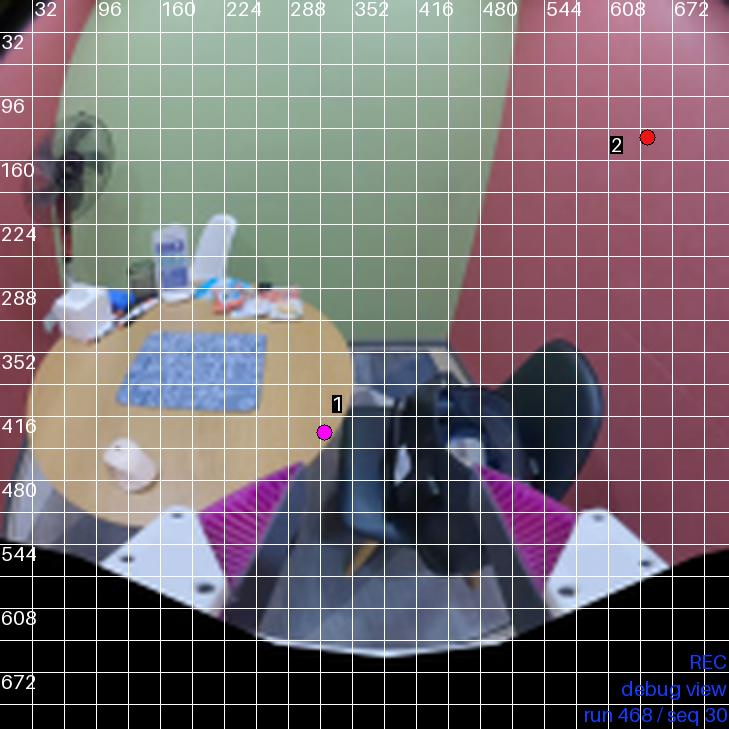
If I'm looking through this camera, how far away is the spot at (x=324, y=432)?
581 mm
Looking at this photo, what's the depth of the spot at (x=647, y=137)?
621 mm
